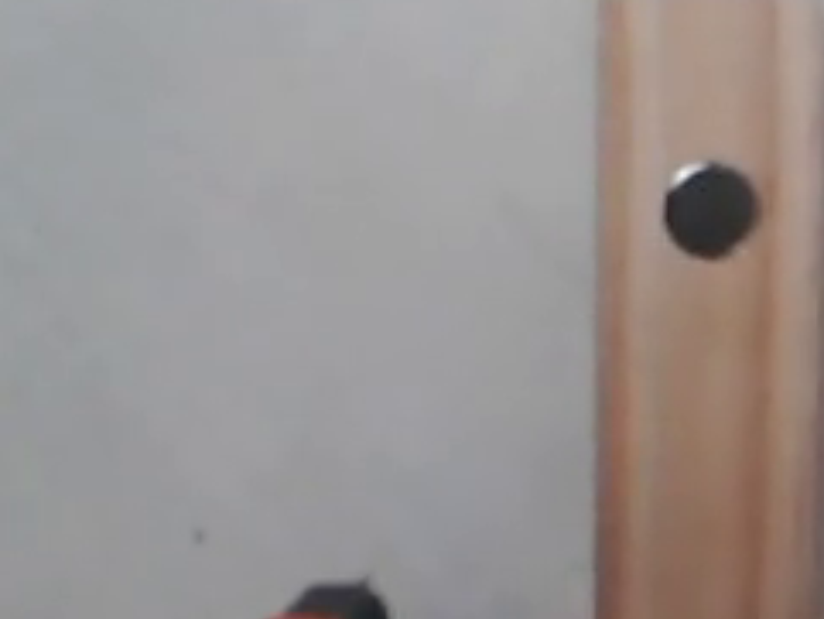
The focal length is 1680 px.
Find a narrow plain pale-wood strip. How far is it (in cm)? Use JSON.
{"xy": [712, 73], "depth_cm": 12.3}
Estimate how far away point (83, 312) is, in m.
0.132
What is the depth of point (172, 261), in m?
0.132
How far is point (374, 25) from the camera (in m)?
0.131
